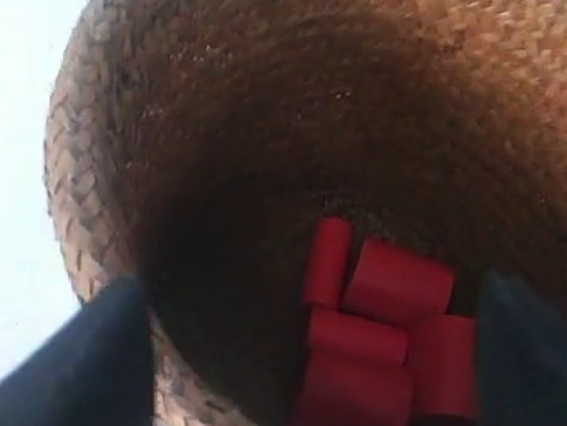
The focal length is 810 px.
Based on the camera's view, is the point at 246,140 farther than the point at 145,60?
Yes

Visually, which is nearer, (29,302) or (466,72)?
(466,72)

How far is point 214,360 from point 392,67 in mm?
183

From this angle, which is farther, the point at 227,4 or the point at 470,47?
the point at 470,47

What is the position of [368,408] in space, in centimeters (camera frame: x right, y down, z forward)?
(4.1, 9.4, 40.9)

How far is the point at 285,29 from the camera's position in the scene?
36.7cm

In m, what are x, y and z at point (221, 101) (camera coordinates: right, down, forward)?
(-0.029, -0.052, 0.377)

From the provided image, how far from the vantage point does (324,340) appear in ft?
1.410

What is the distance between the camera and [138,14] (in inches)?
11.16

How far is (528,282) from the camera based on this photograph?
42.5cm

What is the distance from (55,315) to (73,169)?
0.253 metres

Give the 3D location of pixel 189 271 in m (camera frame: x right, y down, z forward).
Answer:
(-0.053, 0.032, 0.471)

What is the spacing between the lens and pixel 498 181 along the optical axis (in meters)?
0.426

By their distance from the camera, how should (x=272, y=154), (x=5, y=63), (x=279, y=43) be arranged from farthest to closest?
(x=5, y=63), (x=272, y=154), (x=279, y=43)

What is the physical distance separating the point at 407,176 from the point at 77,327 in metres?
0.376

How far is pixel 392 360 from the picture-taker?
42.8 cm

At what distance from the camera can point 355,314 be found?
0.448m

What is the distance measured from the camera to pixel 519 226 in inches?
16.69

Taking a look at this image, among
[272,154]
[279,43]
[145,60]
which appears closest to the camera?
[145,60]

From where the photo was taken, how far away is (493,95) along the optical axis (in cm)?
39.9

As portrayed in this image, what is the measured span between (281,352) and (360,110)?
0.140 metres

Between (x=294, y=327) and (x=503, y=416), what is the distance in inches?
14.35
